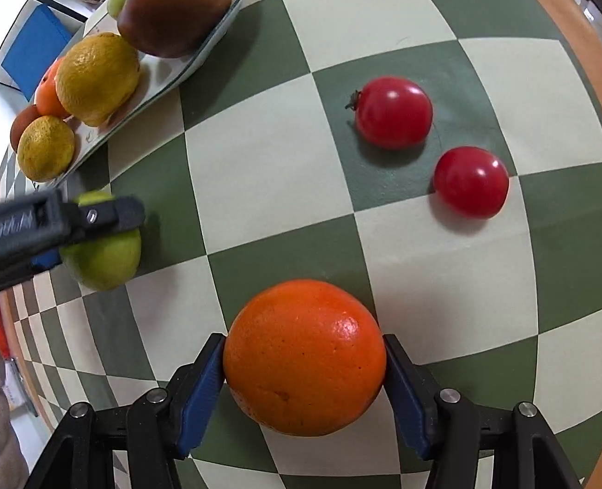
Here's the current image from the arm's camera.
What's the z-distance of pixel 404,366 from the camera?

8.7 centimeters

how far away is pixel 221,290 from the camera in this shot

13.5 centimeters

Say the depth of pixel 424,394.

7.2 centimeters

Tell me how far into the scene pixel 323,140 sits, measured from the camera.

11.5 centimeters

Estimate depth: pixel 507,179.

8.5 centimeters

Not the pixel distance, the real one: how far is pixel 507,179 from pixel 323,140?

7.7 centimeters

